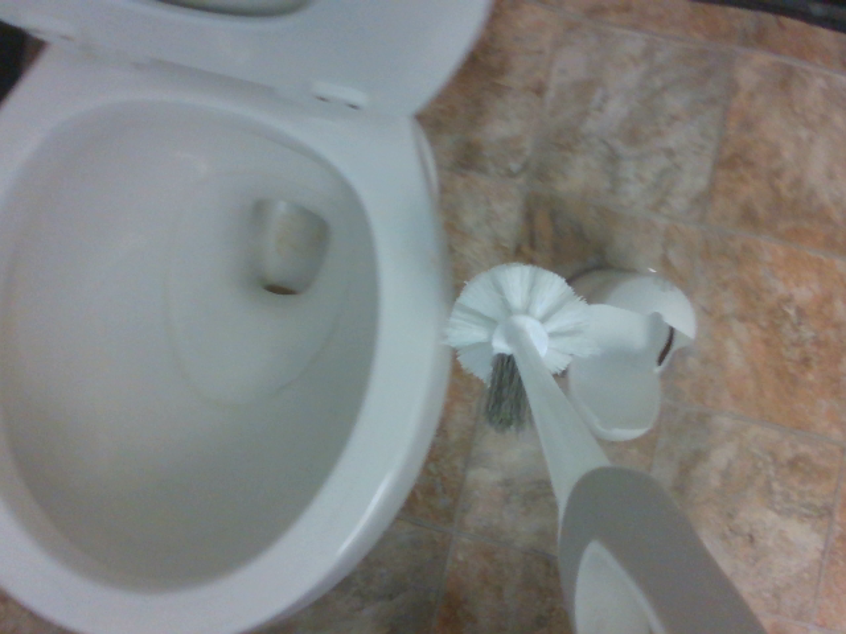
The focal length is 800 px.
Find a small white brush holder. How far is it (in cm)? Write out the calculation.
Location: (644, 317)
Opposite edges: (621, 440), (636, 274)
Size in pixels = √((636 - 621)² + (440 - 274)²) = 167 px
Real size ≈ 15.3 cm
Distance = focal length × real size / size in pixels = 800 × 15.3 / 167 = 73.3 cm
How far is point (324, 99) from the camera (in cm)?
50.4
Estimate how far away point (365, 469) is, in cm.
52.3
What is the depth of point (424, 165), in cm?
55.6
